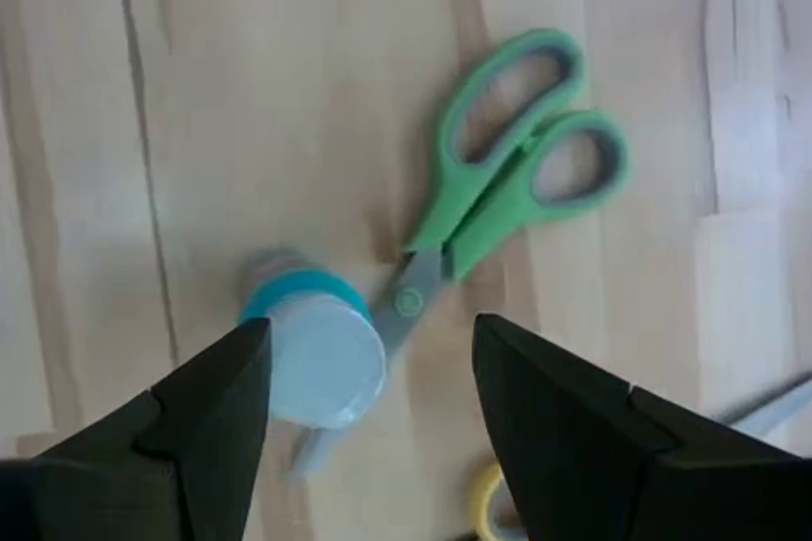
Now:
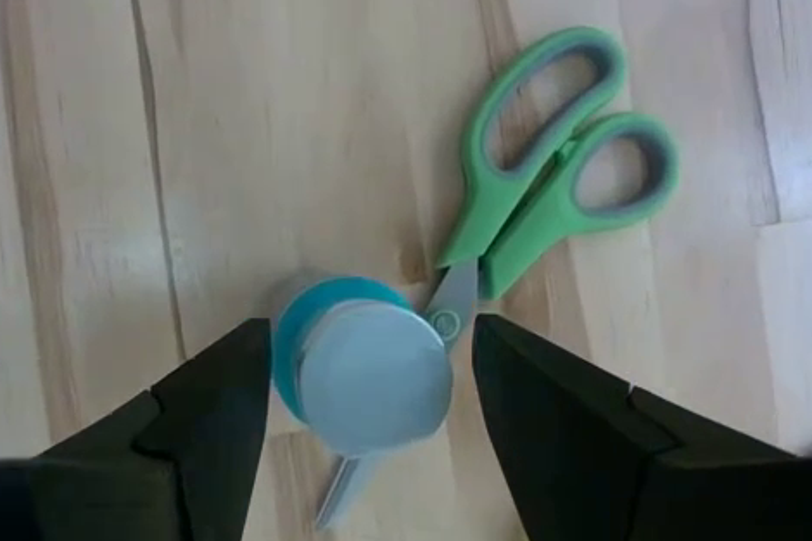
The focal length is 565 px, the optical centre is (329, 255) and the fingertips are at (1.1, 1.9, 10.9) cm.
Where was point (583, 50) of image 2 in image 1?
[547, 51]
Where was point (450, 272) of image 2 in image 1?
[415, 256]
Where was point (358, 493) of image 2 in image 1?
[325, 455]
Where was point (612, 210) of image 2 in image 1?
[566, 200]
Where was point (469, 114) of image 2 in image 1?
[438, 111]
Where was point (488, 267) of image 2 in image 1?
[450, 251]
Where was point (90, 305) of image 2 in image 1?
[84, 277]
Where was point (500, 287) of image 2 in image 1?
[461, 269]
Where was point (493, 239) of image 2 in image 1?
[456, 226]
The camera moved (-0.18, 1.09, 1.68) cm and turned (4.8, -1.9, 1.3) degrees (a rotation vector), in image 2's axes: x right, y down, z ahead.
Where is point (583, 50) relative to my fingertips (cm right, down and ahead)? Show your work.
In image 1: (547, 51)
Lens distortion: small
Corrected for the turn = (547, 51) rotated by (-4.8, 1.9, -1.3) degrees = (559, 96)
Parallax in y = 96 - 50 = 46 px
Pixels from centre = 96 - 255 = -159 px
Depth = (focal length * move down - pixels from centre * move ahead) / parallax = (565 * 1.09 - (-159) * 1.68) / 46 = (615.85 - (-267.12)) / 46 = 882.97 / 46 = 19.2 cm
Right of the camera = (x - centre x) * depth / focal length = (583 - 329) * 19.2 / 565 = 8.6 cm
Down from the camera = (y - centre y) * depth / focal length = (50 - 255) * 19.2 / 565 = -7.0 cm
From the fingertips = (right, down, depth) - fingertips = (8.6, -7.0, 19.2) - (1.1, 1.9, 10.9) = (7.5, -8.9, 8.3) cm
Would closing now pinch that exact spot? no
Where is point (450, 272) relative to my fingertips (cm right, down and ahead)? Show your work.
In image 1: (415, 256)
Lens distortion: small
Corrected for the turn = (415, 256) rotated by (-4.8, 1.9, -1.3) degrees = (435, 301)
Parallax in y = 301 - 272 = 29 px
Pixels from centre = 301 - 255 = 46 px
Depth = (focal length * move down - pixels from centre * move ahead) / parallax = (565 * 1.09 - 46 * 1.68) / 29 = (615.85 - 77.28) / 29 = 538.57 / 29 = 18.6 cm
Right of the camera = (x - centre x) * depth / focal length = (450 - 329) * 18.6 / 565 = 4.0 cm
Down from the camera = (y - centre y) * depth / focal length = (272 - 255) * 18.6 / 565 = 0.6 cm
From the fingertips = (right, down, depth) - fingertips = (4.0, 0.6, 18.6) - (1.1, 1.9, 10.9) = (2.9, -1.3, 7.7) cm
Would closing now pinch that exact spot? no
